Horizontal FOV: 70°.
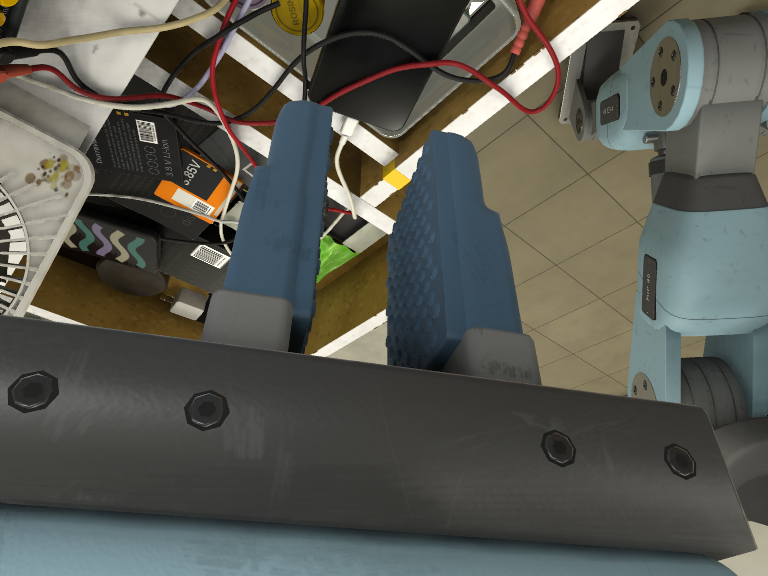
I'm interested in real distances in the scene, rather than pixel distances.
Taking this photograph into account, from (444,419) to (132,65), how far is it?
33.9 centimetres

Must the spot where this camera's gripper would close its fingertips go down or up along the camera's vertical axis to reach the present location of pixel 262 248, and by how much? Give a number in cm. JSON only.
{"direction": "down", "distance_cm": 1.9}

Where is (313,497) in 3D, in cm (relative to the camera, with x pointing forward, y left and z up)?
(5.9, 0.8, -2.2)

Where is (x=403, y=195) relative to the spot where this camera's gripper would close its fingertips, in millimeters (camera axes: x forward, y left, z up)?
(386, -23, 62)

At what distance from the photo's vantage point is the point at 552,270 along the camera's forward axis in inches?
66.87

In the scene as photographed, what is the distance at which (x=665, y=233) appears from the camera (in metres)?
0.696

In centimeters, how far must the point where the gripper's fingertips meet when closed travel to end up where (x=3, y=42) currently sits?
24.5

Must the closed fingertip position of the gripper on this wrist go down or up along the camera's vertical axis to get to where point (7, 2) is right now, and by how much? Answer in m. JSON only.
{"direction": "up", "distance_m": 0.112}

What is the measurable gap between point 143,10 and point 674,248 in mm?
621

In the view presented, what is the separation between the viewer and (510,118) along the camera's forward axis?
4.114 ft

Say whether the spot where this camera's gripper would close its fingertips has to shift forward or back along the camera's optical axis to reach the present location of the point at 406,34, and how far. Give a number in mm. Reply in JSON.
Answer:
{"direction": "forward", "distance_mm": 211}

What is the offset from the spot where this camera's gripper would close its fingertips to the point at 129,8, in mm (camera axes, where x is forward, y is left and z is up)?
(172, 135, 129)

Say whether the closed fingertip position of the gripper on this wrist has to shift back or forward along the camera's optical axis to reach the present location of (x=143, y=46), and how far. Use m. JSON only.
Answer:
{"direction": "forward", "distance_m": 0.190}

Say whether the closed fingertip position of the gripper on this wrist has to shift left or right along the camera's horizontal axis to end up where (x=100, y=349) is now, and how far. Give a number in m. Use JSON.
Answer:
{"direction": "left", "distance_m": 0.028}

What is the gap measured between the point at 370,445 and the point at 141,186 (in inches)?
20.06

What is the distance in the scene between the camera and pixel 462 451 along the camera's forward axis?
66 millimetres

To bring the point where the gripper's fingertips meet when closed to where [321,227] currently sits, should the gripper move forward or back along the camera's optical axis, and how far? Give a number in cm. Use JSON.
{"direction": "back", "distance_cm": 3.5}

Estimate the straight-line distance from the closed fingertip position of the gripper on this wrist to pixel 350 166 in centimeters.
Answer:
35.5

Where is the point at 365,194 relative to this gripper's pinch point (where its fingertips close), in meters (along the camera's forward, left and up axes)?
(0.314, 0.010, 0.051)

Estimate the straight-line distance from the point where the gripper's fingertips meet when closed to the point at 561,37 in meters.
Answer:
0.269
